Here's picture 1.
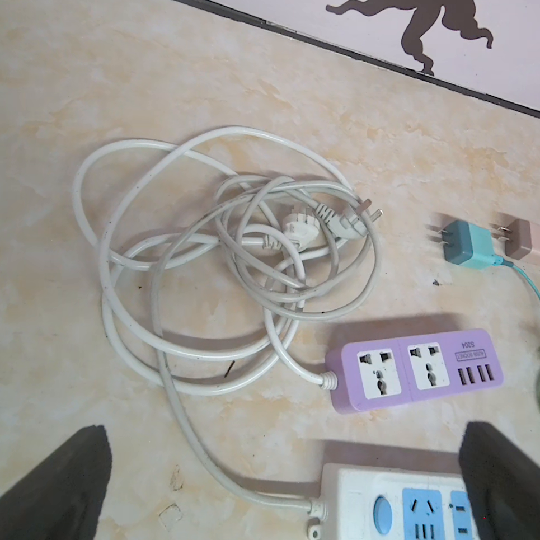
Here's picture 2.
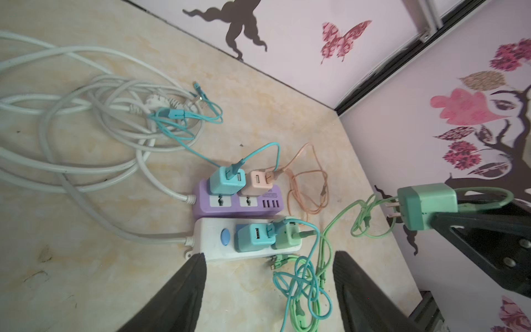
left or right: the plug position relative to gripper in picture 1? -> right
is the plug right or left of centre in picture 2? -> right
